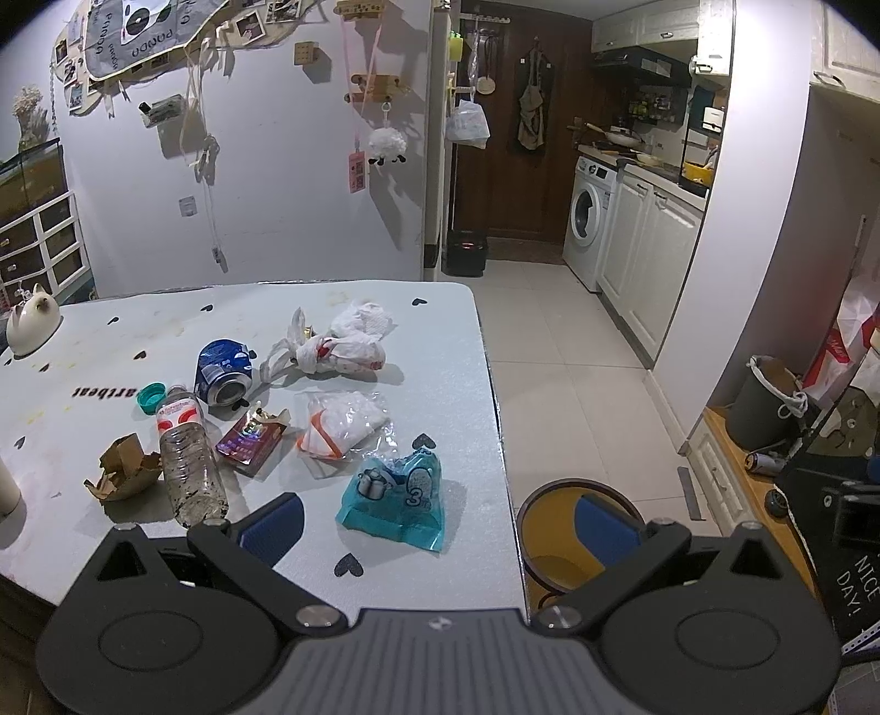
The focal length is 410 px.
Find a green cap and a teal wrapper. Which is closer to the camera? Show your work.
Green cap: at (152, 397), depth: about 49.3 cm
Teal wrapper: at (394, 495), depth: about 36.3 cm
Depths: 36.3 < 49.3
Answer: teal wrapper
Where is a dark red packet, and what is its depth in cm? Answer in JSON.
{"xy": [251, 440], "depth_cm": 42.8}
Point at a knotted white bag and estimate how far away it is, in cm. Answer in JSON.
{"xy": [336, 350], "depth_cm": 53.7}
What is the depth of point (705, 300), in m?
1.281
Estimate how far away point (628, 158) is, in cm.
198.3
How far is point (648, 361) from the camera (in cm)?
181.1
